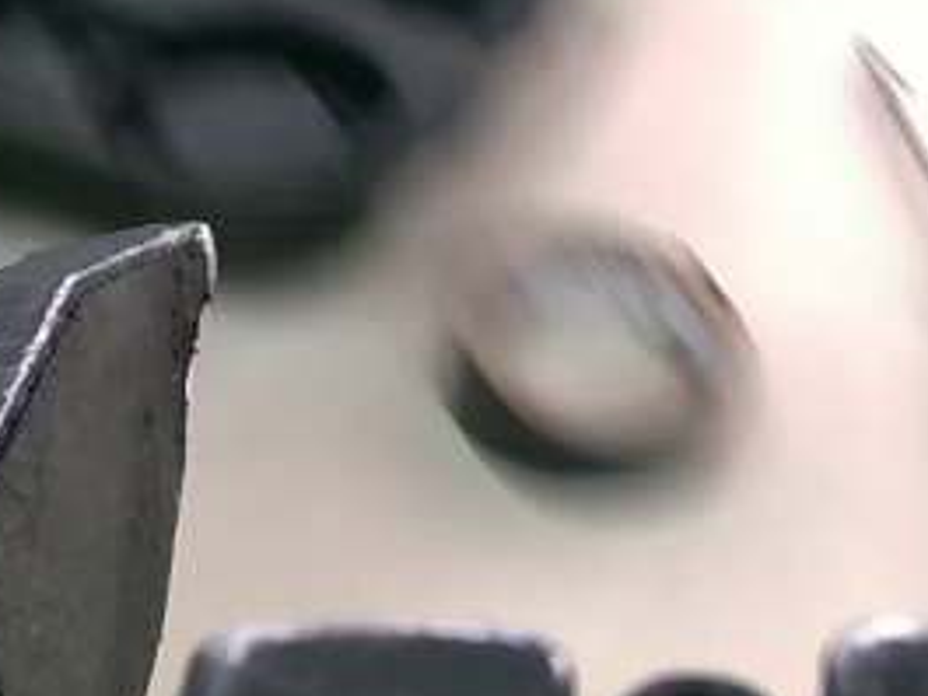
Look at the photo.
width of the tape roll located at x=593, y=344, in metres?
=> 0.05 m
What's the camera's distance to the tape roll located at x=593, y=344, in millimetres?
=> That's 228 mm.
